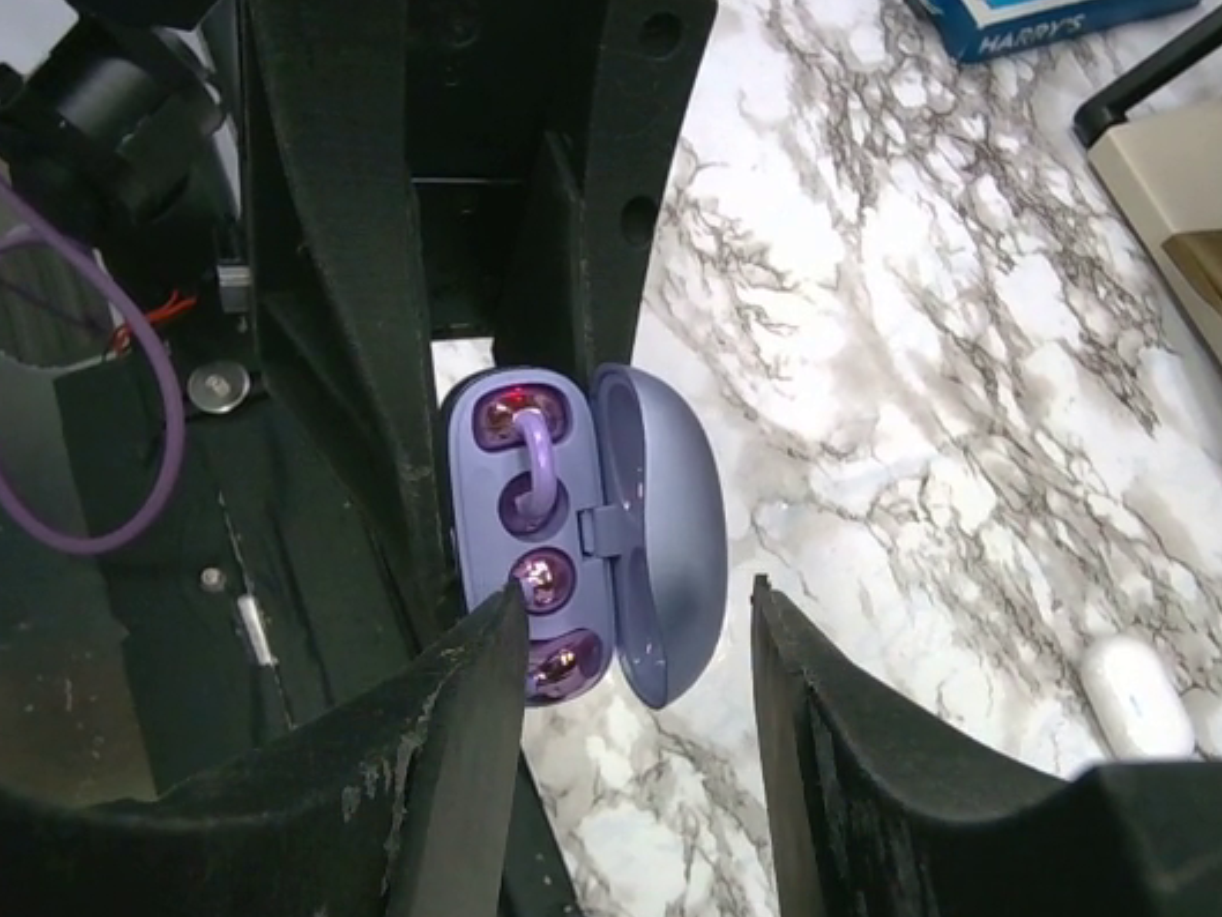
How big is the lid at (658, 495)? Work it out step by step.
Real span ≈ 5.8 cm
Edges: (649, 374), (674, 699)
Span in pixels = √((674 - 649)² + (699 - 374)²) = 326 px
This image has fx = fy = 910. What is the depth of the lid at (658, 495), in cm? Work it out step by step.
Distance = focal length · real span / span in pixels = 910 · 5.8 / 326 = 16.2 cm
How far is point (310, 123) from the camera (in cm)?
13.7
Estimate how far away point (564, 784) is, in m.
0.42
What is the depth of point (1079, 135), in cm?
55.9
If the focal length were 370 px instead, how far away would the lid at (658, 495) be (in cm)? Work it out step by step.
Distance = focal length · real span / span in pixels = 370 · 5.8 / 326 = 6.6 cm
